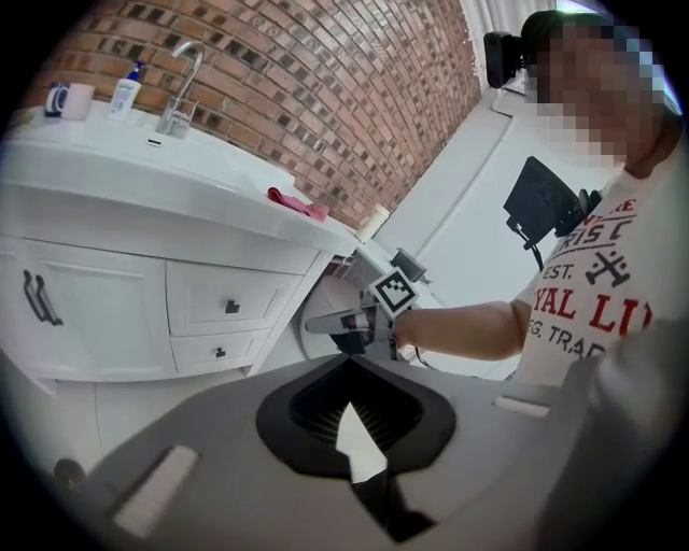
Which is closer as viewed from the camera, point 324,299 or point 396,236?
point 324,299

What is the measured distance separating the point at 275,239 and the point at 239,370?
0.721 meters

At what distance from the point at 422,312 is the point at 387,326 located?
2.49 inches

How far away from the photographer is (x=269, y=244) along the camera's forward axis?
11.51 inches

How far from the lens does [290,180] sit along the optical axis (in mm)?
630

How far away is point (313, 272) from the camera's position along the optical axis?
0.422m

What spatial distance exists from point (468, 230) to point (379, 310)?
1132 mm

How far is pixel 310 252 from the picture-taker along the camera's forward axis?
0.370 metres

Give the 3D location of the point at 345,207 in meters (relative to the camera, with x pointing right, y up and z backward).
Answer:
(-0.009, 0.414, -0.986)

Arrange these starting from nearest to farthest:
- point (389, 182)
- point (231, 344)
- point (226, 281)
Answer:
point (226, 281) < point (231, 344) < point (389, 182)

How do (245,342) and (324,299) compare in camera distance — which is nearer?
(245,342)

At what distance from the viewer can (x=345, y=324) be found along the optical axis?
0.844ft

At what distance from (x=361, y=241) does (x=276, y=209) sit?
1.939 feet

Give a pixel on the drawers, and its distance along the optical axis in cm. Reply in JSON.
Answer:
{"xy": [228, 307], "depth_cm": 31.4}

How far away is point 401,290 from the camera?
25.6 centimetres

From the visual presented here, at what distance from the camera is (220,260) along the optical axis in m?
0.247

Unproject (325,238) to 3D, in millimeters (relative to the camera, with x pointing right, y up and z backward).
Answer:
(-43, 70, -328)

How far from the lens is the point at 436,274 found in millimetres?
1072
